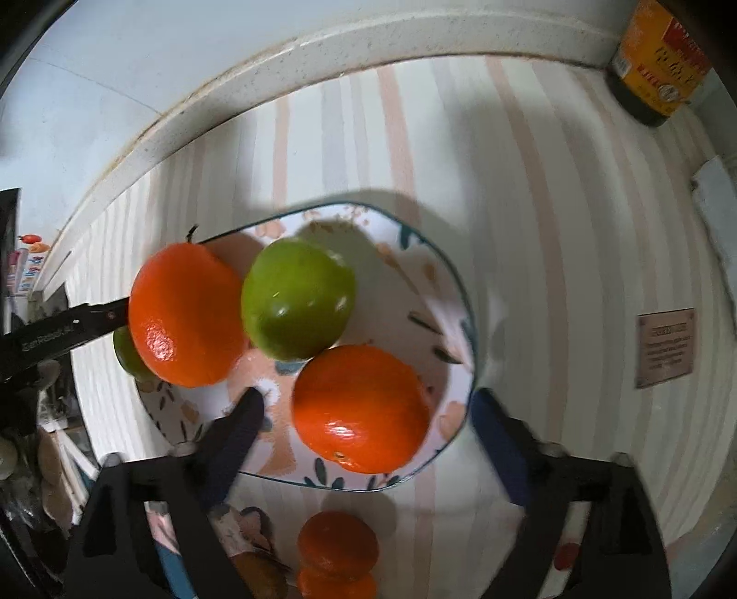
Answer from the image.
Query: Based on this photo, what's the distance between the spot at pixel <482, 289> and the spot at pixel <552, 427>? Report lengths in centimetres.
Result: 9.5
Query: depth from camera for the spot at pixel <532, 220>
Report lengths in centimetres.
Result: 13.5
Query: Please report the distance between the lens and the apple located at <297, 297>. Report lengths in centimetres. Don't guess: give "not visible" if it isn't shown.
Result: 10.9
